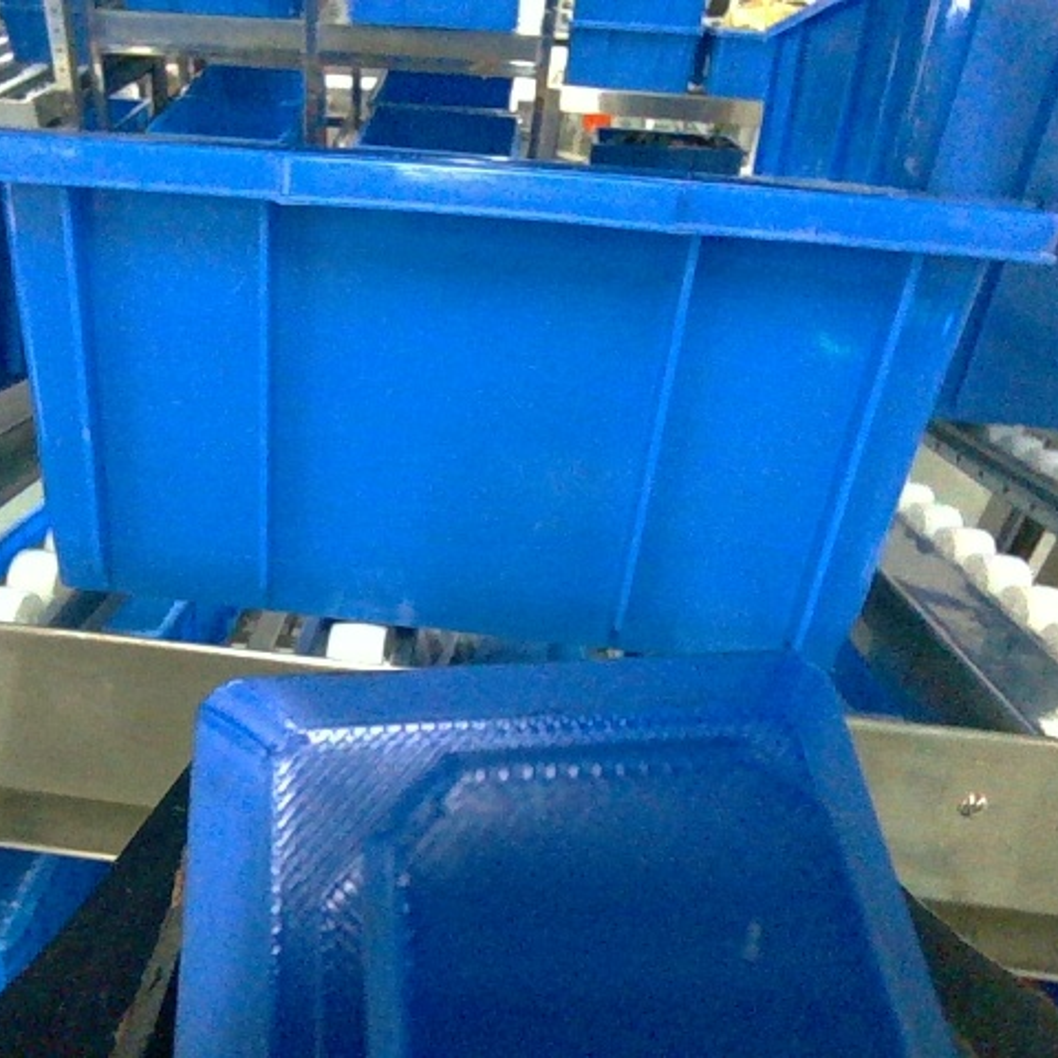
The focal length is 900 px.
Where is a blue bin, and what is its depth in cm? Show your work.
Position in the image: (408, 424)
Edge pixels: (30, 357), (919, 435)
Span in the image = √((919 − 30)² + (435 − 357)²) = 892 px
Real span ≈ 30.2 cm
Distance from the camera = focal length × real span / span in the image = 900 × 30.2 / 892 = 30.5 cm
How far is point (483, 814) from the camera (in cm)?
6.8
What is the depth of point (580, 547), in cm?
32.0
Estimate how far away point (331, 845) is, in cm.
6.7
